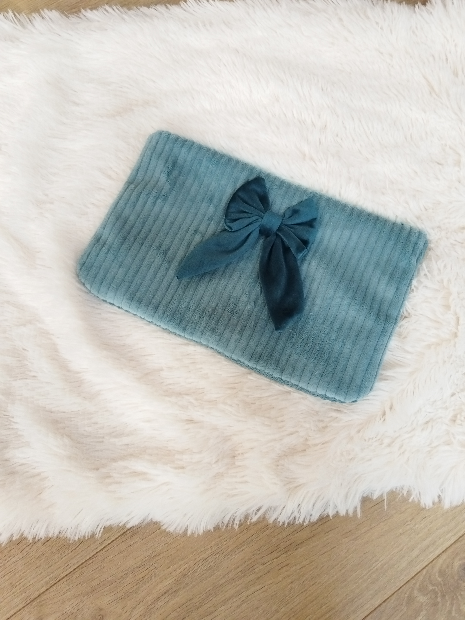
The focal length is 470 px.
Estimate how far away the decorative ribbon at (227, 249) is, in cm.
44.1
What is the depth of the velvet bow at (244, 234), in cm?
44.1
